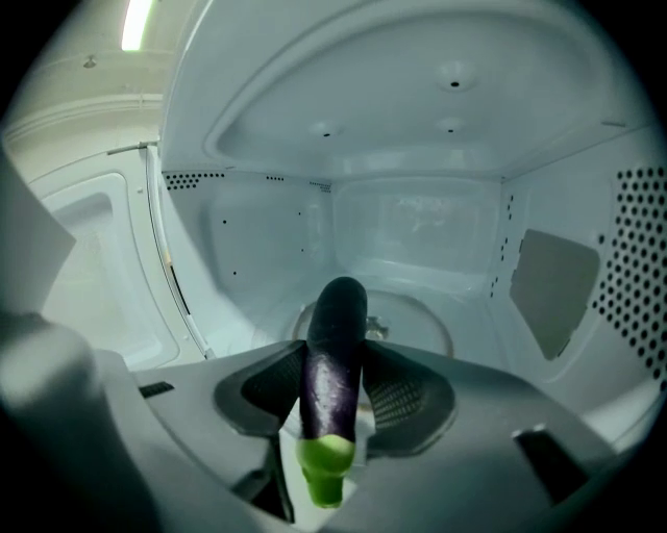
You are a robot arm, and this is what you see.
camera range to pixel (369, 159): 7.2 in
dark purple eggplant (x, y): (335, 363)
